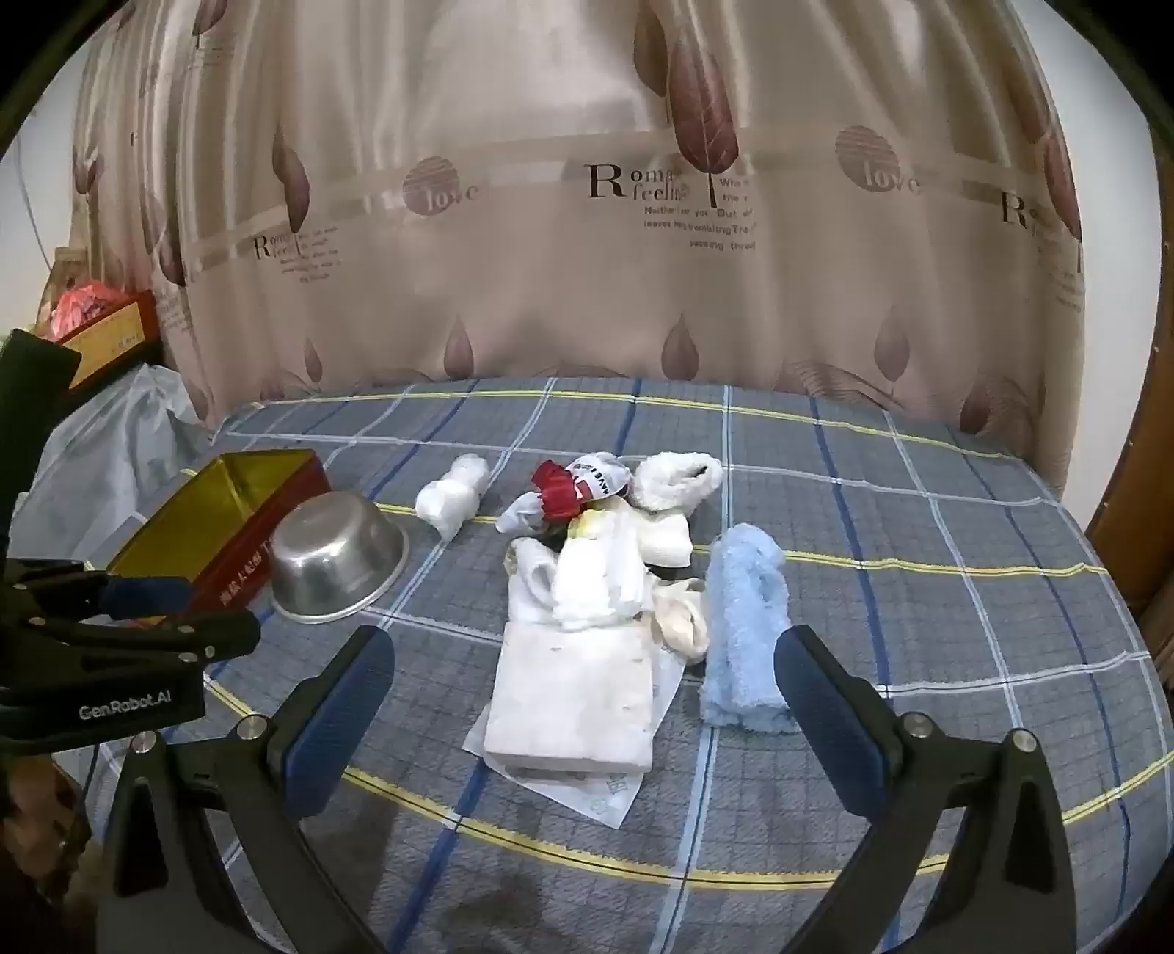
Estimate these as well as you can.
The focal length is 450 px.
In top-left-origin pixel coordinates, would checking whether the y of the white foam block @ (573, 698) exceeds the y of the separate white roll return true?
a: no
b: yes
b
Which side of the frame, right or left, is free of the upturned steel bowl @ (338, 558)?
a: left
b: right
b
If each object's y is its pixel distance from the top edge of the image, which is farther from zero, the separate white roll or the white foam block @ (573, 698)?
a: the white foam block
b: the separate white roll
a
